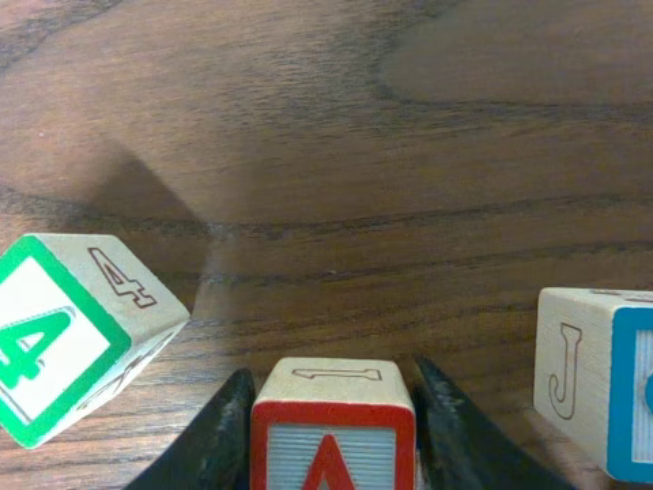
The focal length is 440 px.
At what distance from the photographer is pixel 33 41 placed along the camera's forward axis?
0.114 metres

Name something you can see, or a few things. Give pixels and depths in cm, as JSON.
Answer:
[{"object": "cube", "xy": [333, 438], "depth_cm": 7.4}]

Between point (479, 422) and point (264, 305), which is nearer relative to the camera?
point (479, 422)

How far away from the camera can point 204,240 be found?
0.111 meters

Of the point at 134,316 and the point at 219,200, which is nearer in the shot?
the point at 134,316

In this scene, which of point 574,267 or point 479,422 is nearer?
point 479,422

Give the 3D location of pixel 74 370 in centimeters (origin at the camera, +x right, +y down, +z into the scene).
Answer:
(-4.7, 2.3, 8.1)

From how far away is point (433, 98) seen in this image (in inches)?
4.27

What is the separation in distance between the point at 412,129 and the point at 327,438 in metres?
0.073

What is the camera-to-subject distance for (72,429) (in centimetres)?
11.2

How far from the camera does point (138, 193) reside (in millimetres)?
112

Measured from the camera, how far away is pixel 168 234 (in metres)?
0.111

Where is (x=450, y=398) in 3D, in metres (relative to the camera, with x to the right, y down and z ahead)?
(0.021, 0.026, 0.076)

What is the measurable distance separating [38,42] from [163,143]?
0.043 metres

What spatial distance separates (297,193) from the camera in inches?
4.33

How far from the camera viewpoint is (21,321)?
0.268 feet

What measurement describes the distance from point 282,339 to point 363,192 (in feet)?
0.137

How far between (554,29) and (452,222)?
0.053 m
